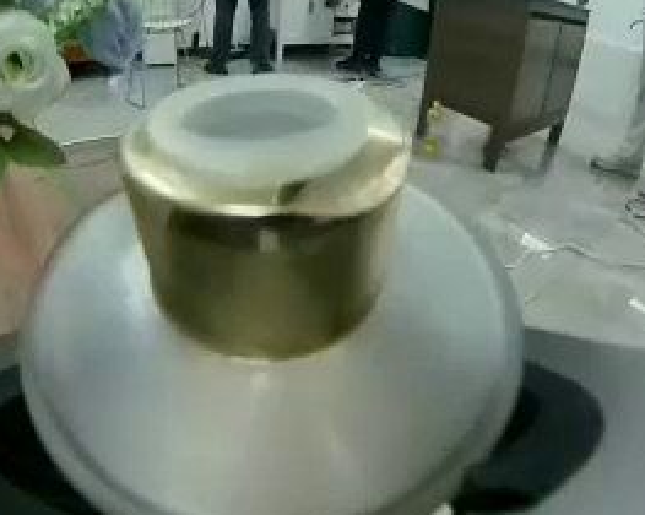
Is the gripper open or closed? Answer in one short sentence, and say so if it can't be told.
It can't be told for sure, because no gripper fingers are clearly visible.

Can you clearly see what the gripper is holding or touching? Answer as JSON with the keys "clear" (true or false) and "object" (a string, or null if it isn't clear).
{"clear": false, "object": null}

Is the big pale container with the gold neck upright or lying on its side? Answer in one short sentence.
It is upright.

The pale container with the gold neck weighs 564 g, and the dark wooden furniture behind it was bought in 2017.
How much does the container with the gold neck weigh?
564 g

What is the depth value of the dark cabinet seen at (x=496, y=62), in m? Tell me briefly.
The dark cabinet seen at (x=496, y=62) lies at roughly 1.31 metres from the camera.

